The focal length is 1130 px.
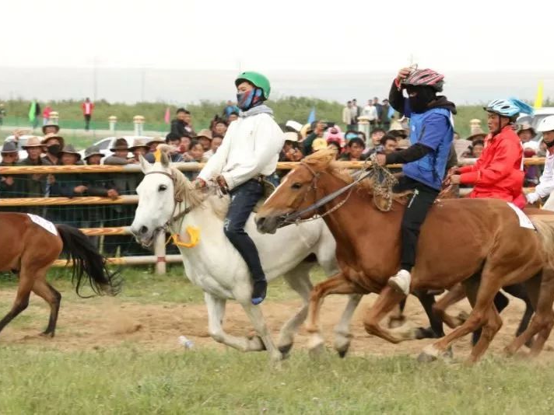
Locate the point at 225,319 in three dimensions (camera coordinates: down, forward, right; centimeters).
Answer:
(119, 1207, -55)

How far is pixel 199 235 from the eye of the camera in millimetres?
9112

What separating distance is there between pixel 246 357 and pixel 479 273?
2.06 m

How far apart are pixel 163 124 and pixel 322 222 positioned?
2941 centimetres

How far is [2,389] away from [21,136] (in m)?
12.2

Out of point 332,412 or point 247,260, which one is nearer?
point 332,412

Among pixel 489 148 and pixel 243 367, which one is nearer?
pixel 243 367

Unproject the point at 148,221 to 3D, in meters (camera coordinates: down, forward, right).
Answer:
(0.11, 8.89, -1.01)

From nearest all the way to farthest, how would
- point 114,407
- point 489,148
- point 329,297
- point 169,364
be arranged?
point 114,407, point 169,364, point 489,148, point 329,297

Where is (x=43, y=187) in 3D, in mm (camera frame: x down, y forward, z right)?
(-245, 13944, -2874)

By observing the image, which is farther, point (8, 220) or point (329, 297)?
point (329, 297)

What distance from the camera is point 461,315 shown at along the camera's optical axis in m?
10.2

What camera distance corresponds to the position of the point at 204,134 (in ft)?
51.2

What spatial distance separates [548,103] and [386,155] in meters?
33.4

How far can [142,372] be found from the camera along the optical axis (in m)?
7.78

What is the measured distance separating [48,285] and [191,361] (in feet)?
11.0

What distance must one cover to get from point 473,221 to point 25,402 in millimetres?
3913

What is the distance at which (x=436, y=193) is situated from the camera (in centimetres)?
895

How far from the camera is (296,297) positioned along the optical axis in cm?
1353

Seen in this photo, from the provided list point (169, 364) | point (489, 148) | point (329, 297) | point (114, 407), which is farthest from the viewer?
point (329, 297)

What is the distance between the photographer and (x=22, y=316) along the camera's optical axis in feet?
39.8

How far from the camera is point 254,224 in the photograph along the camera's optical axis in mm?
9290

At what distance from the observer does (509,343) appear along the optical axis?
36.7 feet
